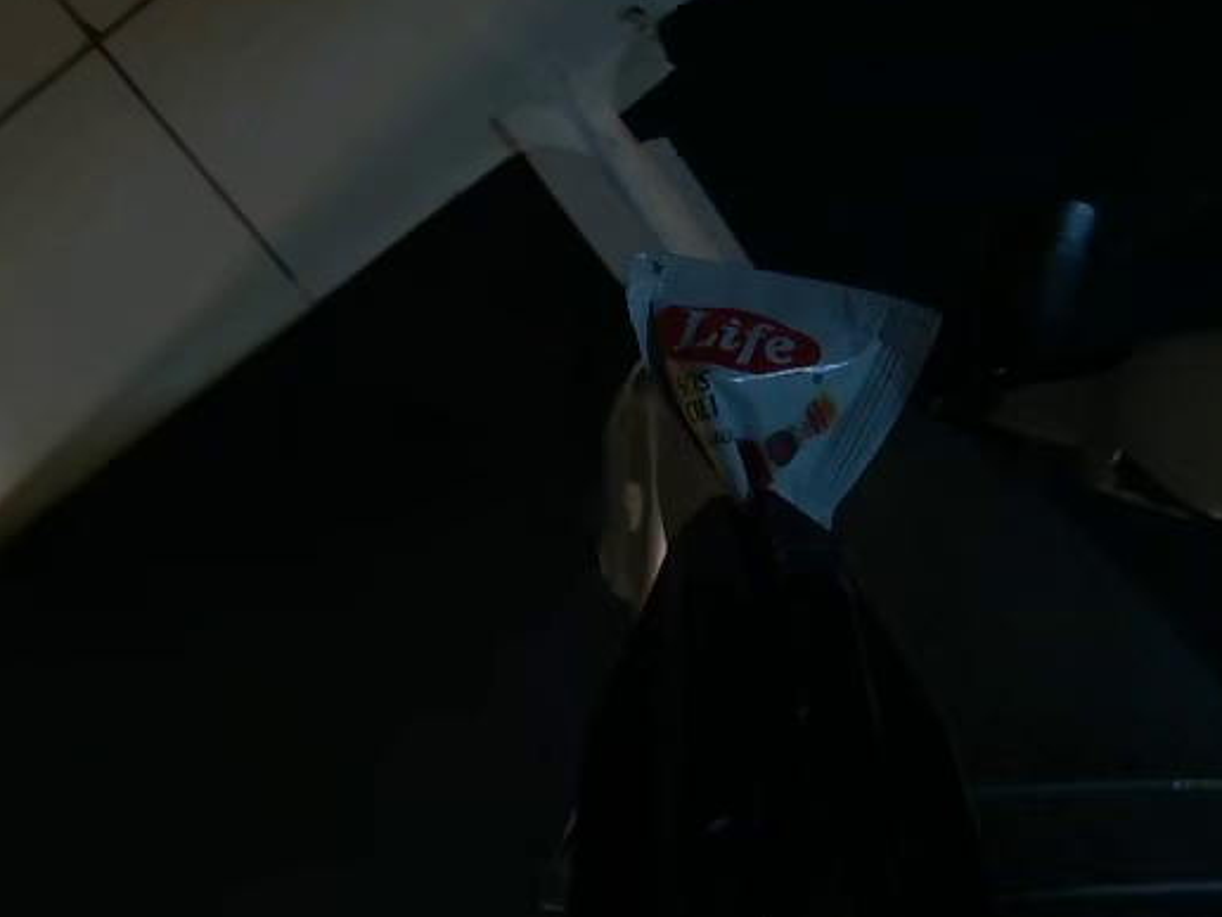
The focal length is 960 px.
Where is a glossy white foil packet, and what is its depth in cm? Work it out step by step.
Position in the image: (773, 387)
Opposite edges: (634, 332), (894, 423)
Apparent size = √((894 - 634)² + (423 - 332)²) = 275 px
Actual size ≈ 3.6 cm
Depth = focal length · actual size / apparent size = 960 · 3.6 / 275 = 12.6 cm
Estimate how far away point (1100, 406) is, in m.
0.441
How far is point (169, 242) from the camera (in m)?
0.503
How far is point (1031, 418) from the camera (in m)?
0.463
